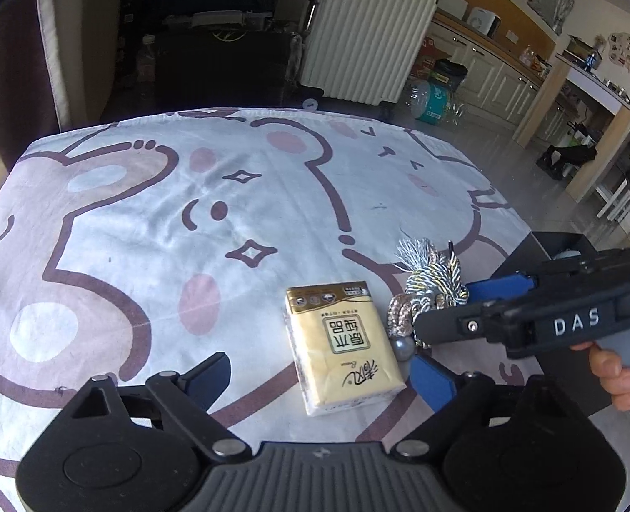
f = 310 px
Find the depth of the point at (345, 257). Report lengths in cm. Around 24.6 centimeters.
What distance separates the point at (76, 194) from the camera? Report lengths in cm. Around 22.8 centimeters.
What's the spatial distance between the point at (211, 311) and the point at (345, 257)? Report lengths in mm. Around 112 millimeters.
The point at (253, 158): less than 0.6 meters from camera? Yes.
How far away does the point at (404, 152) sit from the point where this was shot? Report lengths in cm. Around 42.9 centimeters.
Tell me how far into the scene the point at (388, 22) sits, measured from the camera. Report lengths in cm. Around 70.7 centimeters.
